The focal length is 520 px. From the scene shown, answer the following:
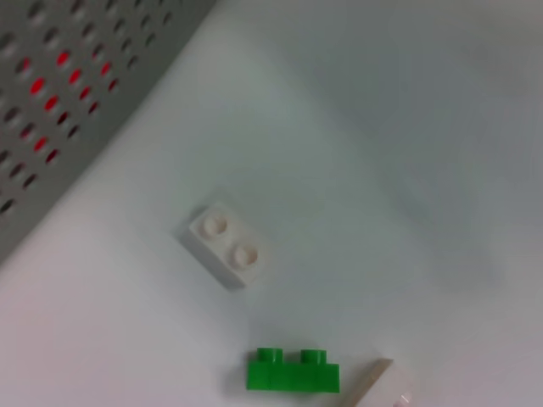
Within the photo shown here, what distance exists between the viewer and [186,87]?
213 millimetres

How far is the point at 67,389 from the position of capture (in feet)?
0.599

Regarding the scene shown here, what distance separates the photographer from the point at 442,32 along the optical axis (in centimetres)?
22.9

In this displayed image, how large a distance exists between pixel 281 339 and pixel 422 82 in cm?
12.3

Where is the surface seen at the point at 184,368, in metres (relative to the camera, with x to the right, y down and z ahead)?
(-0.029, 0.058, 0.187)

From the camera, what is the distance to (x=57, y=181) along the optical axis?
17.8 centimetres

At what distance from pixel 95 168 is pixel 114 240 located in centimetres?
3.0

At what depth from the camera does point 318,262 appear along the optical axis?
0.199 meters

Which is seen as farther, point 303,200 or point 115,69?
point 303,200

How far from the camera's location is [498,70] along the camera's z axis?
22.6 cm

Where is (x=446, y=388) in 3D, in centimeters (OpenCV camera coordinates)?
(6.6, 6.7, 19.1)

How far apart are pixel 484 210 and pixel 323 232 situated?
0.066 m

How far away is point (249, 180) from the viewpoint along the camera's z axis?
205mm

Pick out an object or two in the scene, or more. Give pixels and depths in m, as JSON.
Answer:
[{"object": "bin wall", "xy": [59, 94], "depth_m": 0.148}]

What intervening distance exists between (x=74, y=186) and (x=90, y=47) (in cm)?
6.8

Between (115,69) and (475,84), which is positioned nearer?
(115,69)

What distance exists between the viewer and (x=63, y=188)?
185mm

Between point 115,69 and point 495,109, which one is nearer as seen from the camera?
point 115,69
